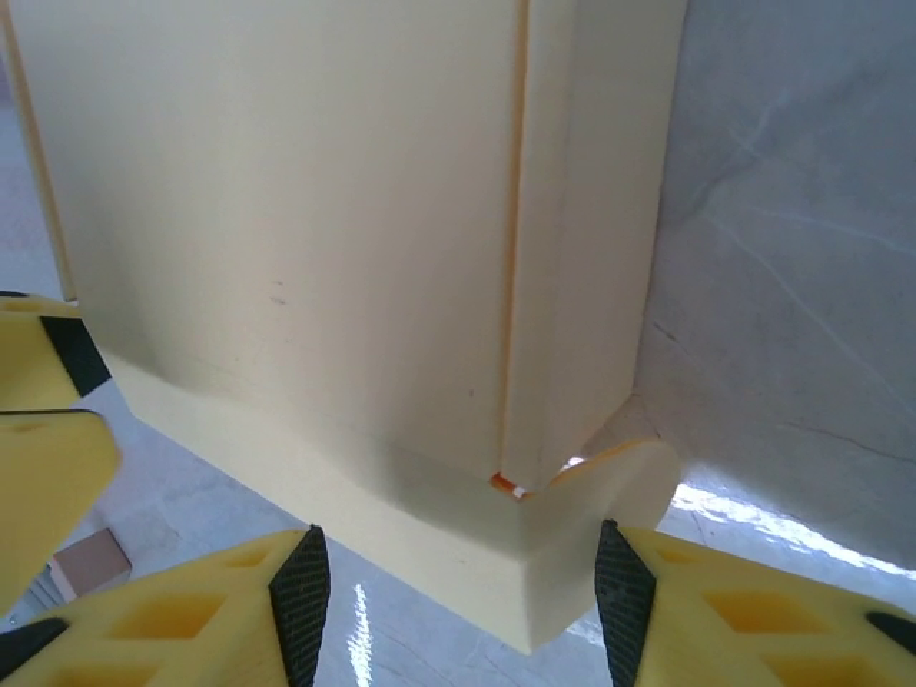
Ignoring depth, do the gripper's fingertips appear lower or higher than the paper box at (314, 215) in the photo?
lower

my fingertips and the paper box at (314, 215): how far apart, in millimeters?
61

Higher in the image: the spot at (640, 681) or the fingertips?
the fingertips

